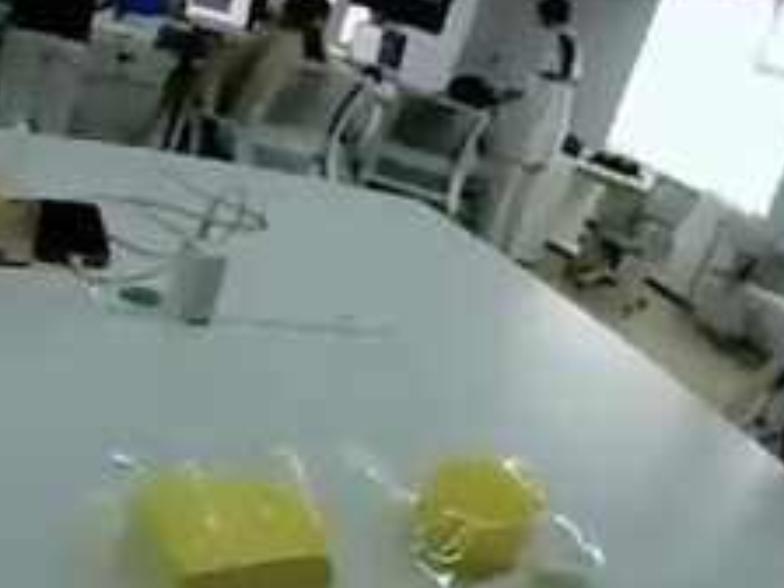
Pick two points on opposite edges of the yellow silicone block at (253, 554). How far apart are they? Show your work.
True size ≈ 9.4 cm
Edges: (134, 554), (327, 554)
Apparent size = 327 - 134 = 193 px
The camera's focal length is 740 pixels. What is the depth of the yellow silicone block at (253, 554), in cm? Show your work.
Depth = focal length * true size / apparent size = 740 * 9.4 / 193 = 36.0 cm
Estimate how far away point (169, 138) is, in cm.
333.7
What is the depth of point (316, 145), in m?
2.890
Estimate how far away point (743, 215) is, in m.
4.601
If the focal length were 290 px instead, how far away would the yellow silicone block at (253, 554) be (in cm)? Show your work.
Depth = focal length * true size / apparent size = 290 * 9.4 / 193 = 14.1 cm
